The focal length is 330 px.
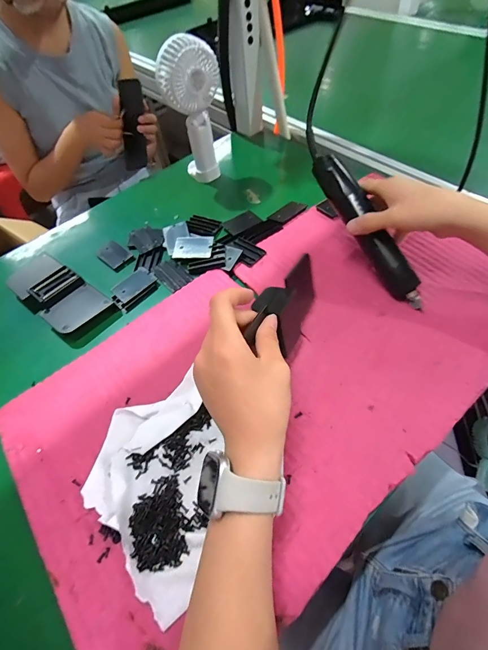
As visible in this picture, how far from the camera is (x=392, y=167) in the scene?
0.563 meters

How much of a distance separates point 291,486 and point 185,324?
21.7 cm

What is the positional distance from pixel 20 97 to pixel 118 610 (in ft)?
2.877

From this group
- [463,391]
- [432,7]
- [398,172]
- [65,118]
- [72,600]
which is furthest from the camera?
[432,7]

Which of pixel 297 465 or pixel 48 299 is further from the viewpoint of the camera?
pixel 48 299

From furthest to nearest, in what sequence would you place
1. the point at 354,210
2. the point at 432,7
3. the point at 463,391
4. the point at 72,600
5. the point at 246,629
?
1. the point at 432,7
2. the point at 354,210
3. the point at 463,391
4. the point at 72,600
5. the point at 246,629

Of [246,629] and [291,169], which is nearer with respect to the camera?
[246,629]

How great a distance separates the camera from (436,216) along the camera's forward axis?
1.094 feet

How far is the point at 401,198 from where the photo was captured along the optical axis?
1.125 feet

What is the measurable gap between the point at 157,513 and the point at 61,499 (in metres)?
0.098

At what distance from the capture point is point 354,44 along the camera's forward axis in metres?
1.119

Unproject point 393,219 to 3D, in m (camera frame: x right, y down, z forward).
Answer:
(0.159, -0.112, 0.353)

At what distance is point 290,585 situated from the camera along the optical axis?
25.8 centimetres

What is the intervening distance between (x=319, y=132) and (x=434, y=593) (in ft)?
2.334

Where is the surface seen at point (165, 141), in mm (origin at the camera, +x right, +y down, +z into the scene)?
(-280, -656, 1192)

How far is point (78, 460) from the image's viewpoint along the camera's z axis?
32.8cm

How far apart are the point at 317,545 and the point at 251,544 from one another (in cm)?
7.7

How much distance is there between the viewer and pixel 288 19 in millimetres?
1104

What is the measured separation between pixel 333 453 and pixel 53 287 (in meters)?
0.397

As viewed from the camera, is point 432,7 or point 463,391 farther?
point 432,7

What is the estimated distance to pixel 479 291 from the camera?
39.4 centimetres

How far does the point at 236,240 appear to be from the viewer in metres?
0.478

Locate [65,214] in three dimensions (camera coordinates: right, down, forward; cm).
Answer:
(-47.4, -29.4, 88.4)
